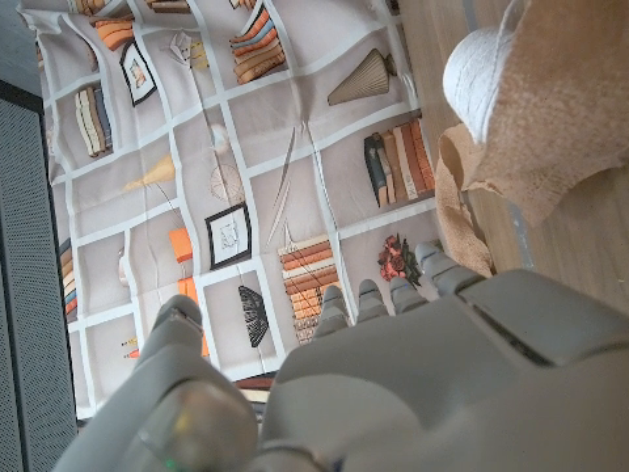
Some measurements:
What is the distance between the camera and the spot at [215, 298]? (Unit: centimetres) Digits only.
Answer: 59.6
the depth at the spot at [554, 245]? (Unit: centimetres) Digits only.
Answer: 20.3
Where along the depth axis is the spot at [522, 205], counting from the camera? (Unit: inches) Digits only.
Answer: 6.4
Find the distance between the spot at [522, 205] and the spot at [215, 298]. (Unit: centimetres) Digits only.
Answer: 55.3
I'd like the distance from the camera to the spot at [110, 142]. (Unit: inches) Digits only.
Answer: 27.6
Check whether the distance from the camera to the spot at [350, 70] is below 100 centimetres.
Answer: yes
